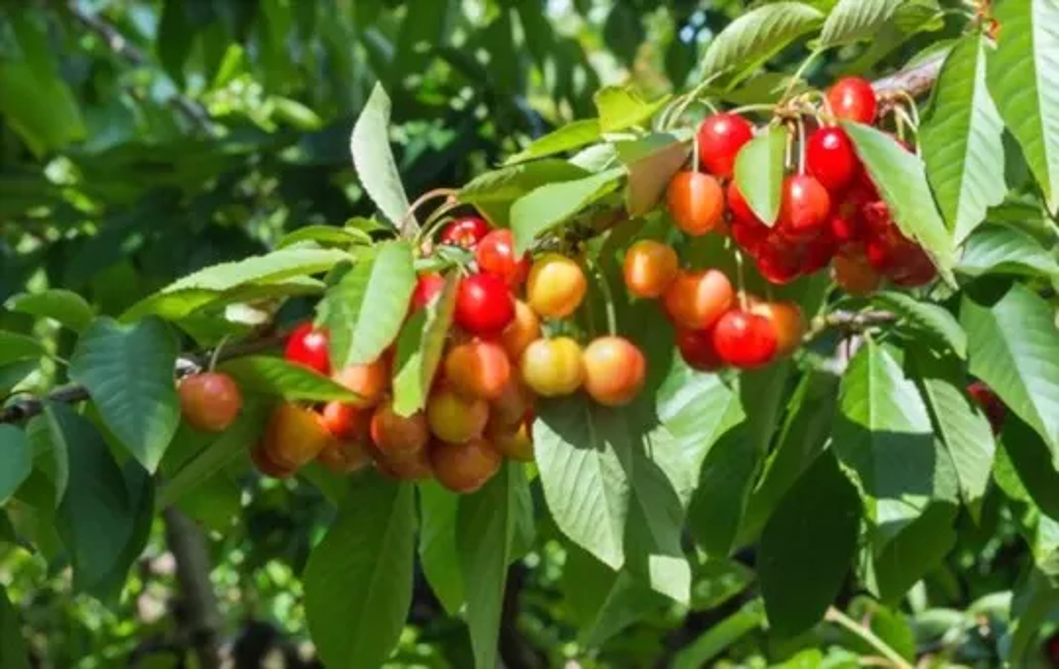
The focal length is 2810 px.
how far away is the red and yellow cherry near column 697, row 299 from the camera in this shot Answer: Roughly 94.2 centimeters.
how far away is the point at column 873, row 495 from the camera in this shot Answer: Roughly 100.8 centimeters.
how far away is the cluster of cherries near column 806, row 203 from the camera in this shot Answer: Roughly 91.0 centimeters.
how far away is the green leaf near column 963, row 140 from the camera in this shot Answer: Roughly 92.5 centimeters.
how far away is the point at column 873, row 248 from the camera in this shot Answer: Roughly 94.9 centimeters.
